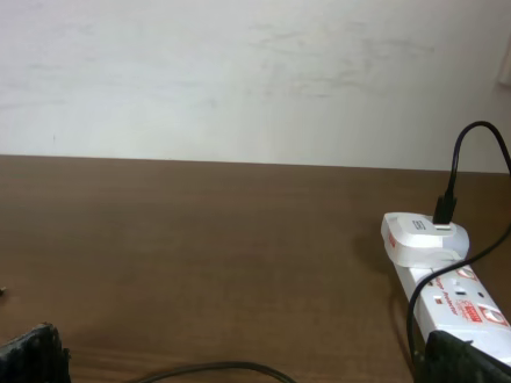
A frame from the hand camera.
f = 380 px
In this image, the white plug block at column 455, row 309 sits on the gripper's right.
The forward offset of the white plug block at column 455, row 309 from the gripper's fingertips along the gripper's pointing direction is 0.173 metres.
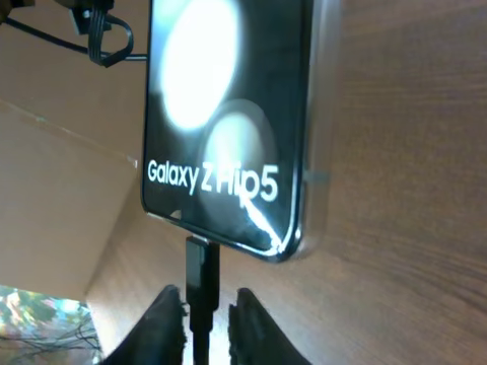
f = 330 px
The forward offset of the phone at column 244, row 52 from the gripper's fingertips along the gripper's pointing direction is 0.007 metres.
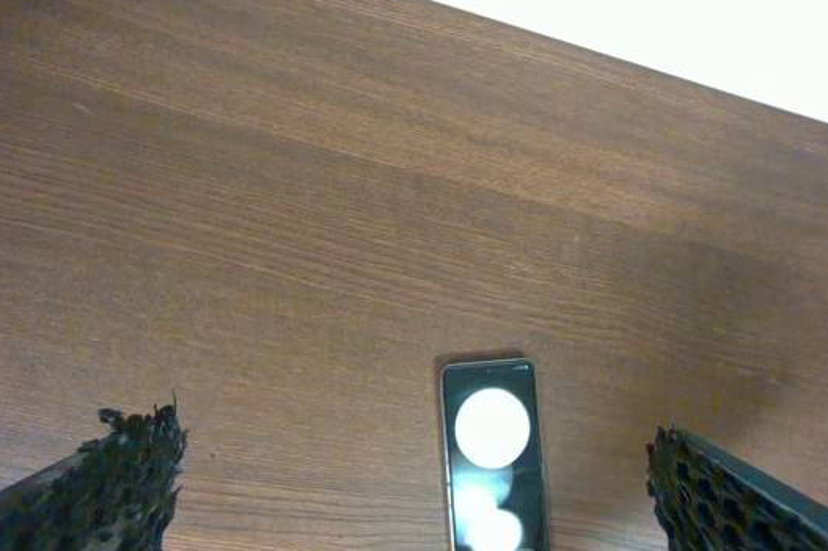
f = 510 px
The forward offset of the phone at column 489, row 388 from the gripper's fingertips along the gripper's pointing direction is 0.228 metres.
